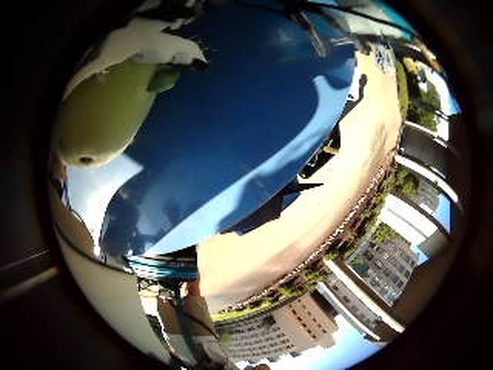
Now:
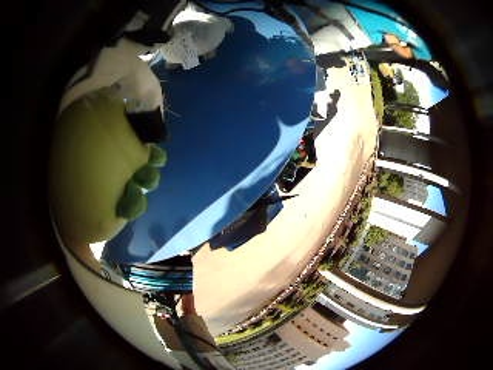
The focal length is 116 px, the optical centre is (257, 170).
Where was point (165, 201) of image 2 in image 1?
[153, 189]
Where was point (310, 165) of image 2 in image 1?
[333, 151]
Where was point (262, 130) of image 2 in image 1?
[295, 93]
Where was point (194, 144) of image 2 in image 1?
[191, 105]
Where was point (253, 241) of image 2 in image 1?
[264, 227]
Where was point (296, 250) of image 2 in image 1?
[305, 237]
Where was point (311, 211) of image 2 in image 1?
[326, 200]
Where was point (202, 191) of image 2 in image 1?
[203, 178]
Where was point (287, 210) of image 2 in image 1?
[302, 196]
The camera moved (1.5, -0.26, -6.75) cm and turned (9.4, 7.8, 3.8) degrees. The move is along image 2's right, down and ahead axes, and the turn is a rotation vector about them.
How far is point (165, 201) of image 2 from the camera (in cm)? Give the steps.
Match in image 1: (153, 189)
Lens distortion: too large to triangulate
Estimated depth ≈ 14.8 cm
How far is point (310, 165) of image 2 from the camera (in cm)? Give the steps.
Match in image 1: (333, 151)
Lens distortion: too large to triangulate
Estimated depth ≈ 107.5 cm
